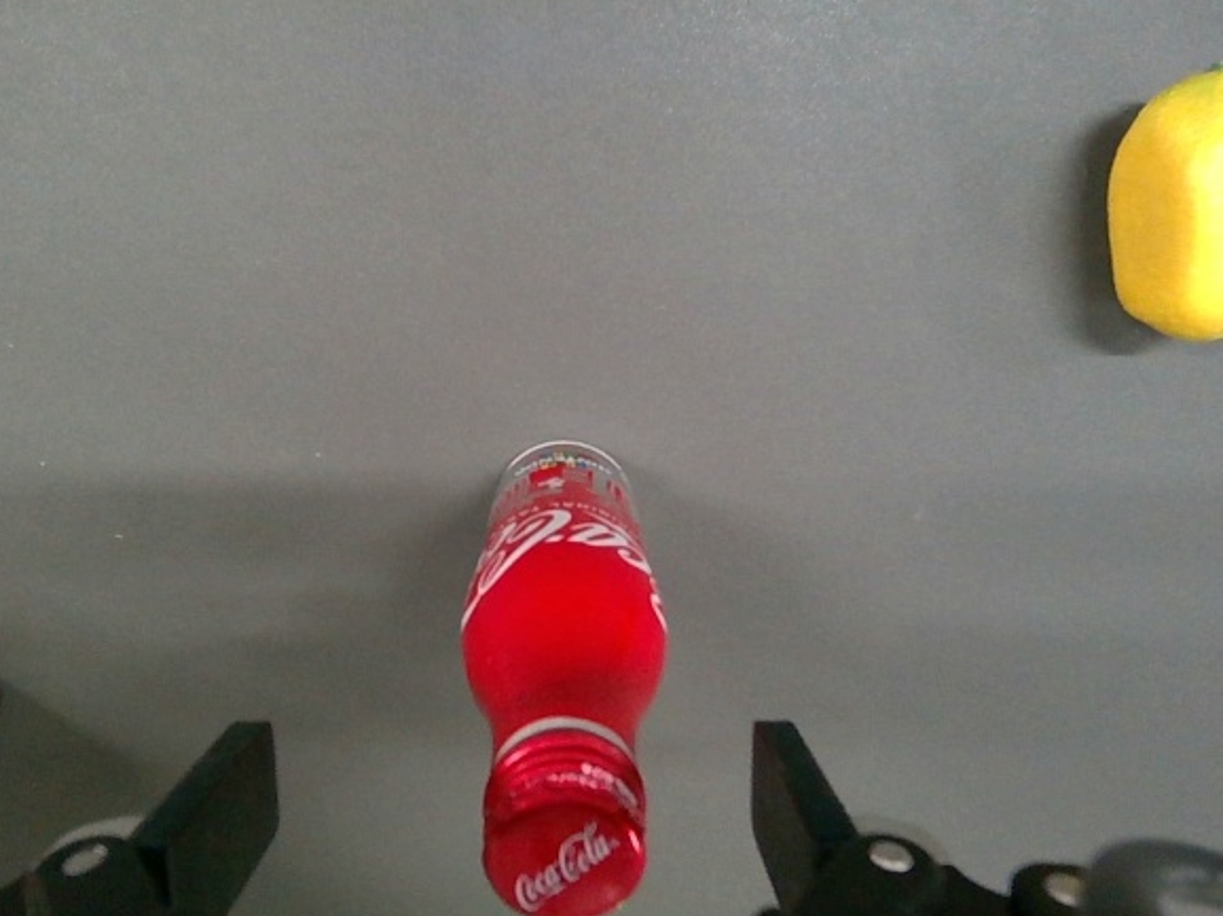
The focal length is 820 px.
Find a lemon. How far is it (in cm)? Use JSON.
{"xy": [1173, 204], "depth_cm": 25.0}
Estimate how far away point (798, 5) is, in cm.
27.0
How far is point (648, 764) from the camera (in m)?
0.34
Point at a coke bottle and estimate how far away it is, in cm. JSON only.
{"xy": [563, 635], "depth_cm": 18.3}
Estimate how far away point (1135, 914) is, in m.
0.08
